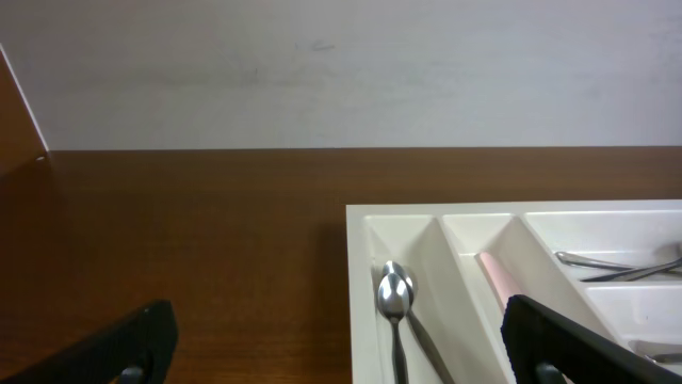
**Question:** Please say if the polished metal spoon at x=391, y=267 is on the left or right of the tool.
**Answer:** Right.

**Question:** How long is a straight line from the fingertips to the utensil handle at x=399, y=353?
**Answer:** 19.7 centimeters.

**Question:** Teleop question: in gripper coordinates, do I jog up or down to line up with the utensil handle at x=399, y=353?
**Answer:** Down.

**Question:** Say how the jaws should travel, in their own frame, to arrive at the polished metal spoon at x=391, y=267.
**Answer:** Right by 4.5 centimeters, then down by 12.5 centimeters, then forward by 18.0 centimeters.

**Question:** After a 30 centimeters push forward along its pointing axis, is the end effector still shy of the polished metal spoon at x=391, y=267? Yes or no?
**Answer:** No.

